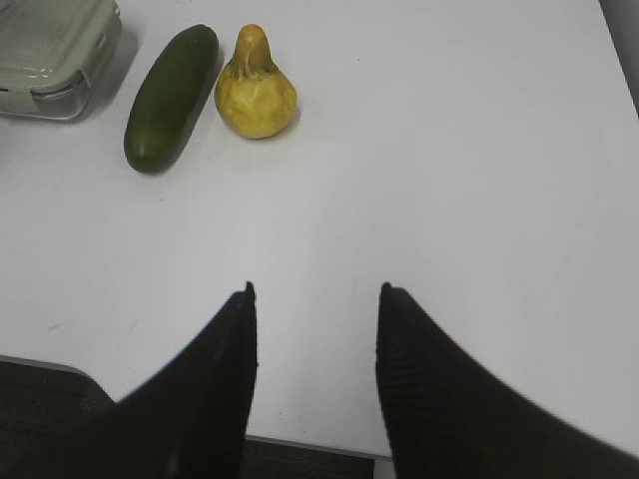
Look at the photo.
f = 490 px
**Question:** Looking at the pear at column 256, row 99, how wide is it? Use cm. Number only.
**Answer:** 6.0

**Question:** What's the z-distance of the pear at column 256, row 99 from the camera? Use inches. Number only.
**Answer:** 15.6

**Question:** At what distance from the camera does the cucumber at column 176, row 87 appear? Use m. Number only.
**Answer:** 0.421

